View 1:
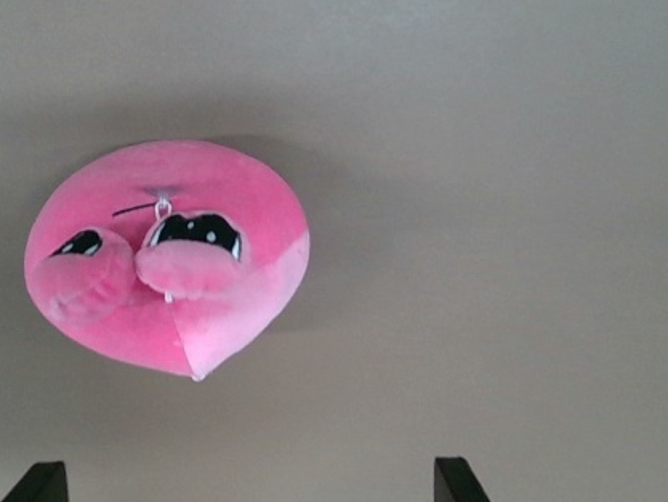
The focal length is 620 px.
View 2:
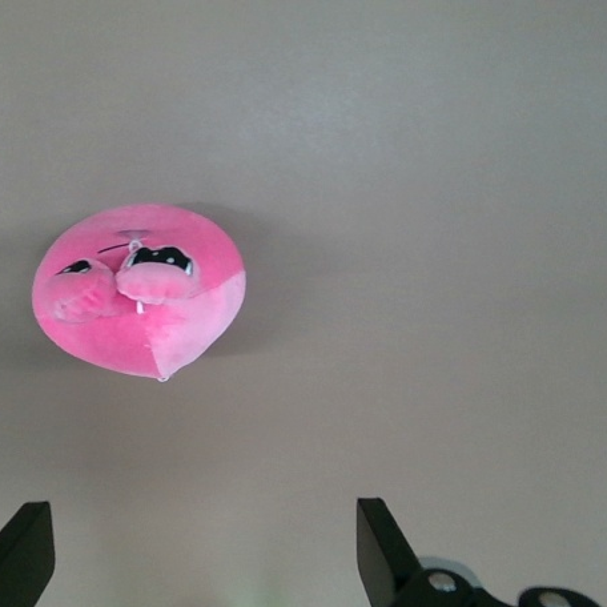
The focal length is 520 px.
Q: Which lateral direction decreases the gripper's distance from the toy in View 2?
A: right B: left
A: B
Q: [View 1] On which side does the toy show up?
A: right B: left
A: B
